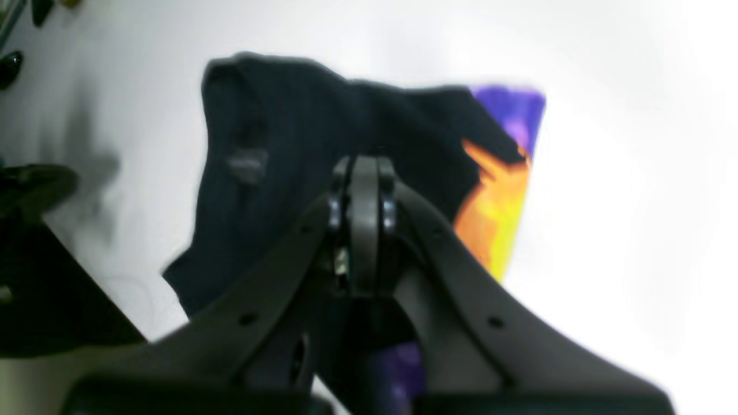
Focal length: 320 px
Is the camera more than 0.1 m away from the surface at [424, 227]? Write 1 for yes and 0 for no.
0

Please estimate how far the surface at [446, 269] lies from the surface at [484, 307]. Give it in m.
~0.012 m

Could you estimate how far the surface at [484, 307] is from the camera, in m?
~0.061 m

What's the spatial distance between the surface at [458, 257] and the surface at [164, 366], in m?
~0.060 m

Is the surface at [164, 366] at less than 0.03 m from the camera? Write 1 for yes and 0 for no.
0

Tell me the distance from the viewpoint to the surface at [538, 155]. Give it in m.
~0.222 m

